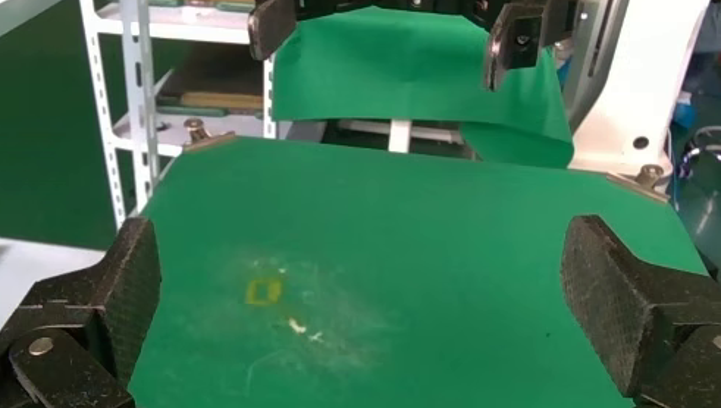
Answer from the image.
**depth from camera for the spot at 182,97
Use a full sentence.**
Looking through the camera, the spot at 182,97 is about 173.4 cm away.

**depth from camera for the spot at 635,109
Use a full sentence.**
Looking through the camera, the spot at 635,109 is about 171.8 cm away.

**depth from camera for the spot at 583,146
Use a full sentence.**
Looking through the camera, the spot at 583,146 is about 179.8 cm away.

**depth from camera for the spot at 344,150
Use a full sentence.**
Looking through the camera, the spot at 344,150 is about 80.4 cm away.

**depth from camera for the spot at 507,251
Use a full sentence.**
Looking through the camera, the spot at 507,251 is about 66.0 cm away.

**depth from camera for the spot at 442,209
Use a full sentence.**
Looking through the camera, the spot at 442,209 is about 71.3 cm away.

